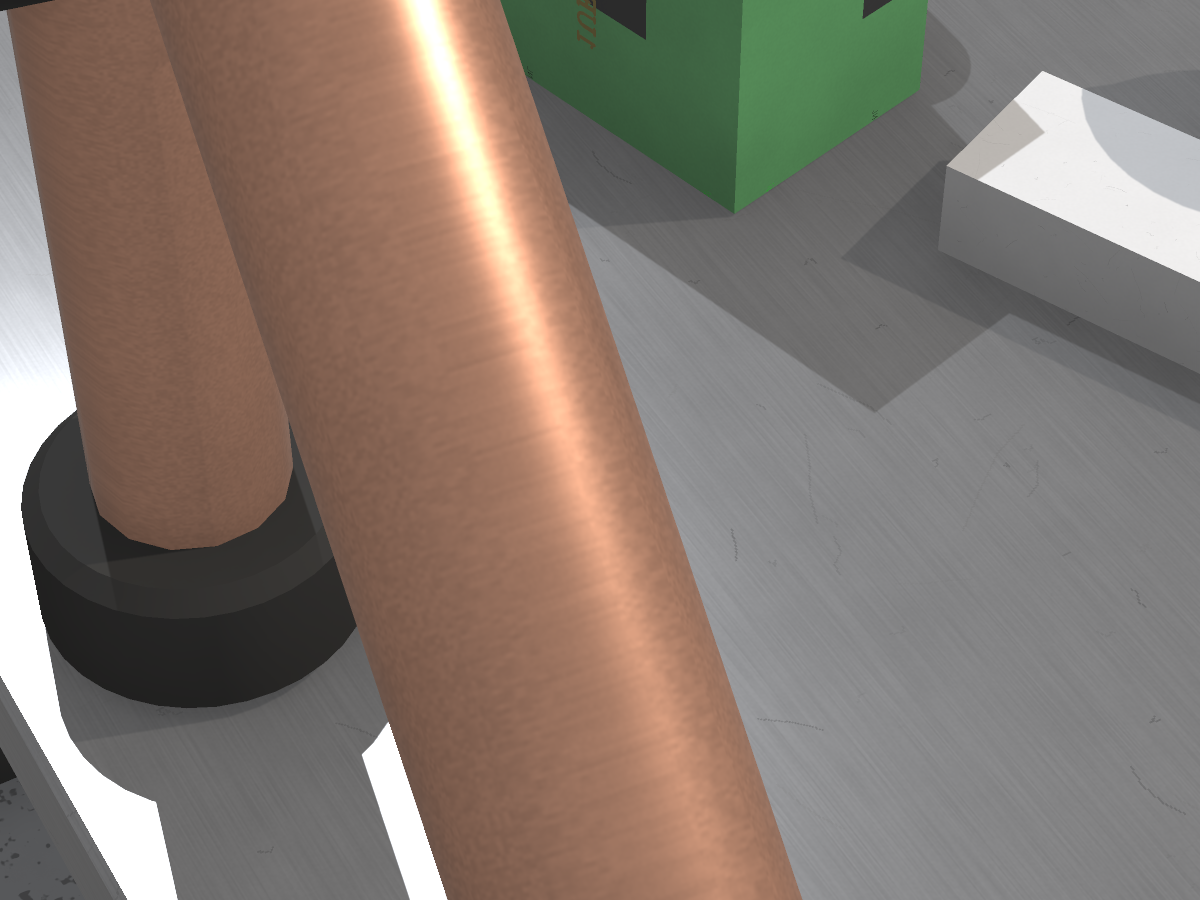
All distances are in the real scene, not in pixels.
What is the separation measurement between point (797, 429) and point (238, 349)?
5.90 inches

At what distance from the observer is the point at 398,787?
1.973 ft

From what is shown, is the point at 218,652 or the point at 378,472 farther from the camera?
the point at 218,652

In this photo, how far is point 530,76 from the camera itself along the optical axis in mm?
750

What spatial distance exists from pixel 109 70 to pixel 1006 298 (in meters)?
0.255

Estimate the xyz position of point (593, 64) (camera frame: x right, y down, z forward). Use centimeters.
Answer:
(-0.2, -9.1, 72.7)

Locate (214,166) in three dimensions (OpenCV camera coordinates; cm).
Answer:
(-4.5, -3.3, 35.9)

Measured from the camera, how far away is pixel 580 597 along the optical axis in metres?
0.346

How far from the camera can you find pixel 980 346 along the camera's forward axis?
687 mm

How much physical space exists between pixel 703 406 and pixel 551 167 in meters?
0.313

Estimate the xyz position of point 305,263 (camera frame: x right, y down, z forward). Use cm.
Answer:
(-3.3, -2.1, 35.0)

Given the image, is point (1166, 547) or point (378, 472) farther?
point (1166, 547)

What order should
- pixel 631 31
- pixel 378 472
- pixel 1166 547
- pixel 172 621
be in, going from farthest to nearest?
pixel 631 31, pixel 1166 547, pixel 172 621, pixel 378 472

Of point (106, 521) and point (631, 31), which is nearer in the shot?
point (106, 521)

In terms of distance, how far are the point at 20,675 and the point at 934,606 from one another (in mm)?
186

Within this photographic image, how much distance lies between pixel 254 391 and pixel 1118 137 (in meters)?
0.225

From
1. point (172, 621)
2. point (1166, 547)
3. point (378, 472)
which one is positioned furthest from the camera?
point (1166, 547)

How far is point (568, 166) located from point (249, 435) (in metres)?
0.170

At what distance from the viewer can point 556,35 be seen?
732 millimetres

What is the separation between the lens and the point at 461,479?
34.6cm

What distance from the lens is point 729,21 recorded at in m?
0.679

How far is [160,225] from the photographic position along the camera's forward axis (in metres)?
0.538

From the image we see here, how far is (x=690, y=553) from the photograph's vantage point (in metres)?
0.644
